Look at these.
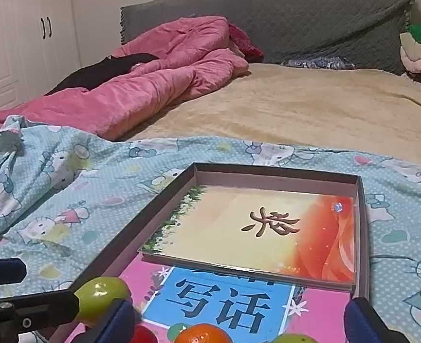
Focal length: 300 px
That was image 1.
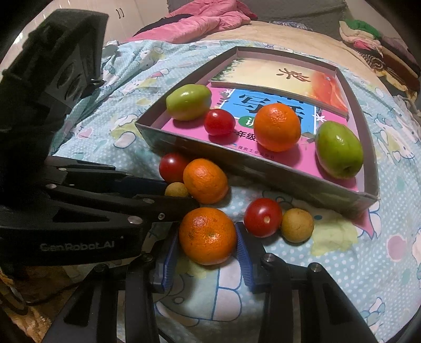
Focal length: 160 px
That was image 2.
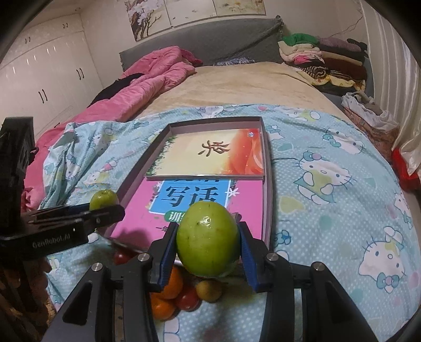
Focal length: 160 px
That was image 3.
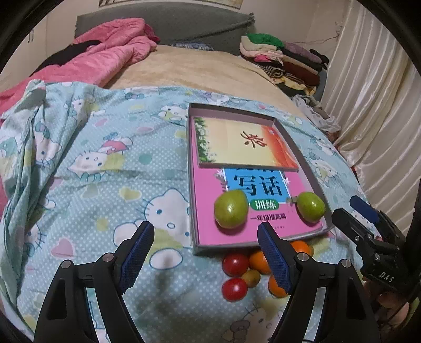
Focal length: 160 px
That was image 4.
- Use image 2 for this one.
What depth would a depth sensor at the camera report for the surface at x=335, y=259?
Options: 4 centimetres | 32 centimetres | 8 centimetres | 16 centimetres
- 8 centimetres
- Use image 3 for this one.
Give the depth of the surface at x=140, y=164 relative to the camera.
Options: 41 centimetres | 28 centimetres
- 28 centimetres
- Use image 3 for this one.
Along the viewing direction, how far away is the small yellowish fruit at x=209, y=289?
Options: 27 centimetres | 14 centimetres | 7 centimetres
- 14 centimetres
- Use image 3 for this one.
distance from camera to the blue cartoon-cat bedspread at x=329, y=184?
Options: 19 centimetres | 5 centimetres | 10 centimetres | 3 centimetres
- 19 centimetres
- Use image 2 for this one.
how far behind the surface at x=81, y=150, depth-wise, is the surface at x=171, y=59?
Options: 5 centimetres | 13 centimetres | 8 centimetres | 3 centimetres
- 13 centimetres
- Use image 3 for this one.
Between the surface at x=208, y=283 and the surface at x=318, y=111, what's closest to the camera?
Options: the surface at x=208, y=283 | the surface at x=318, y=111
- the surface at x=208, y=283
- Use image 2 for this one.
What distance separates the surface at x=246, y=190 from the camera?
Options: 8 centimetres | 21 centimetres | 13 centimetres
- 13 centimetres
